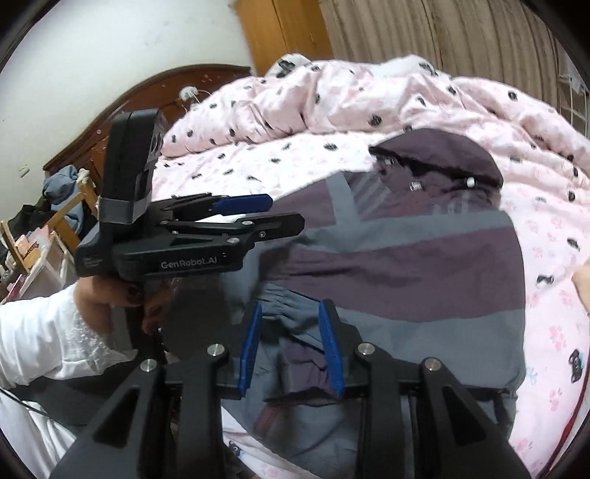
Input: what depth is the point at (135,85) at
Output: Approximately 93.7 centimeters.
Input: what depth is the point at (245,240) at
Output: Approximately 13.5 centimeters.
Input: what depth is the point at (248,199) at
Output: Approximately 22.0 centimeters.
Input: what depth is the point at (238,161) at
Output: Approximately 59.9 centimeters.
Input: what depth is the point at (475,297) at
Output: Approximately 14.1 centimeters.
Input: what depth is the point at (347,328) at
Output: Approximately 9.2 centimeters.
